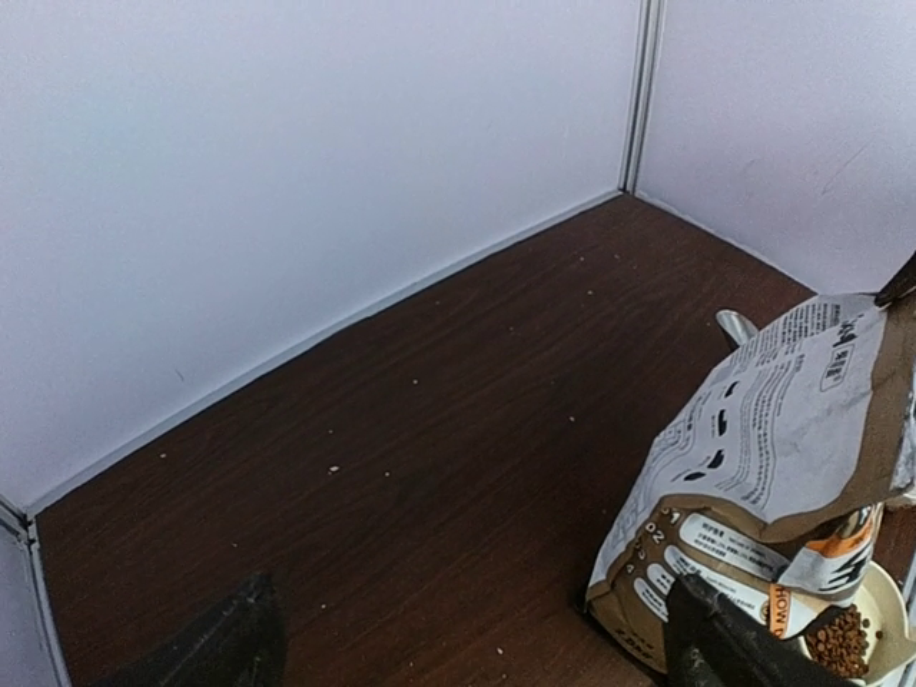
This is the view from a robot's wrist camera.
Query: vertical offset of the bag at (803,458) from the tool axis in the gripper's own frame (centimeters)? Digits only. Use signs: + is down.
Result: 3.1
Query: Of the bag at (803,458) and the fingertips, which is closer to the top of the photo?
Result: the bag at (803,458)
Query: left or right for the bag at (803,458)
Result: right
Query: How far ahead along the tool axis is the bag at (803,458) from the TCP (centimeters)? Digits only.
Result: 8.6
